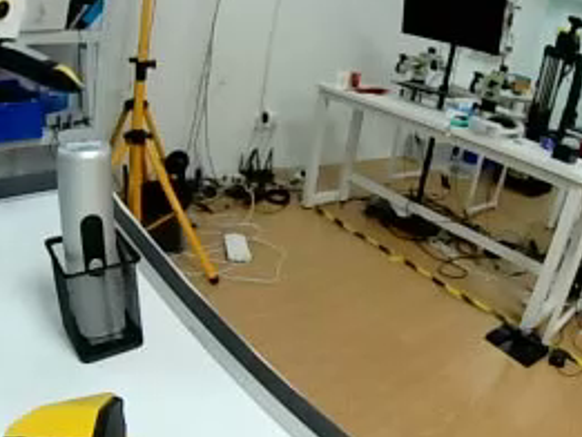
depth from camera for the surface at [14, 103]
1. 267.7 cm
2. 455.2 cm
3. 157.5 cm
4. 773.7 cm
3
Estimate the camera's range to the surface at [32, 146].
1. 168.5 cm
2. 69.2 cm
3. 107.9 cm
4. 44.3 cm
1
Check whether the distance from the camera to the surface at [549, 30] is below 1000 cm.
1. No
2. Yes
2
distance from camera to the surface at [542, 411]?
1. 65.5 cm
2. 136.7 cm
2
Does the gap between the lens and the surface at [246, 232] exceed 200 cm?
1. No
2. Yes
2
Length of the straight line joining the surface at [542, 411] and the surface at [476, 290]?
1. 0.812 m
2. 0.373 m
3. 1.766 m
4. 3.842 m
1
